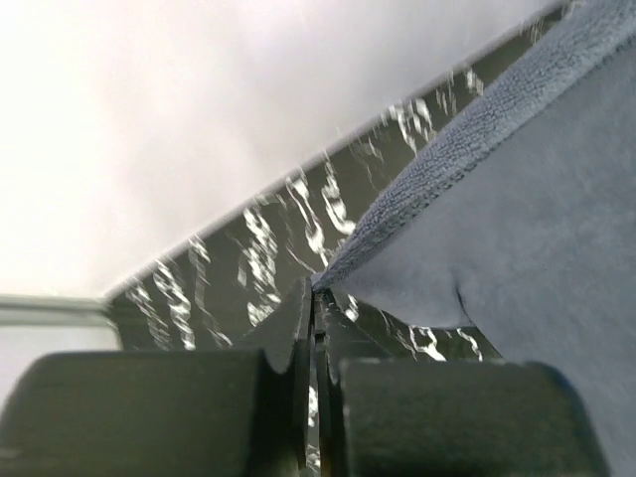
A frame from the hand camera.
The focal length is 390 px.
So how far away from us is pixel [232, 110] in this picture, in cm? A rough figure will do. 37
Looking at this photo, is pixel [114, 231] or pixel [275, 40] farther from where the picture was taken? pixel [114, 231]
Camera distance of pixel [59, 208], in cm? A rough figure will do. 38
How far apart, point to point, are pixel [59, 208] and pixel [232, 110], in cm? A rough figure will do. 20
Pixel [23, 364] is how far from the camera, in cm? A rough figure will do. 48
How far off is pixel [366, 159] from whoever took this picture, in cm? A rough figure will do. 48
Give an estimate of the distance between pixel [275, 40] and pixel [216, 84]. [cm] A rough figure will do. 6
